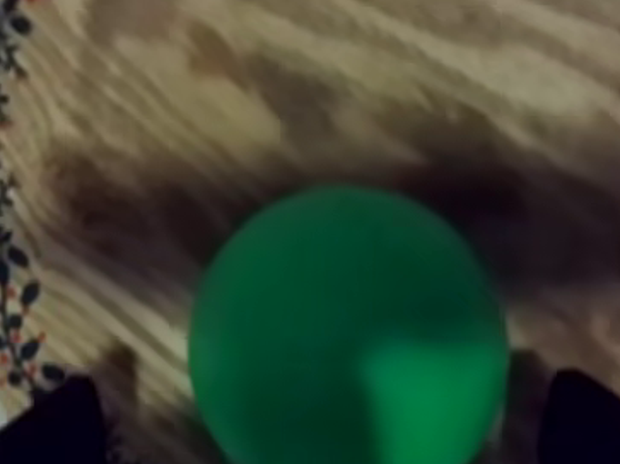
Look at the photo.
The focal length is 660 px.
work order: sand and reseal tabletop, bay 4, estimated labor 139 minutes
Q: Would you say the spot at pixel (116, 352) sits under 99 millimetres away from the camera?
A: no
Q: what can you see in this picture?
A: a round green object, a wood-grain surface, a strip of leafy pattern with red dots, and two dark gripper tips at the bottom corners.
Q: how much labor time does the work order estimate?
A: 139 minutes
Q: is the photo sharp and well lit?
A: no, it's pretty blurry and dim, with dark shadows across the surface.
Q: In this picture, how far from the camera is the point at (422, 69) in millimeters? A rough figure will do. Reply in plain English.
A: It's 170 millimetres away.
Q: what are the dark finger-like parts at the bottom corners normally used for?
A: they look like gripper fingers, which are used for grasping and holding things.
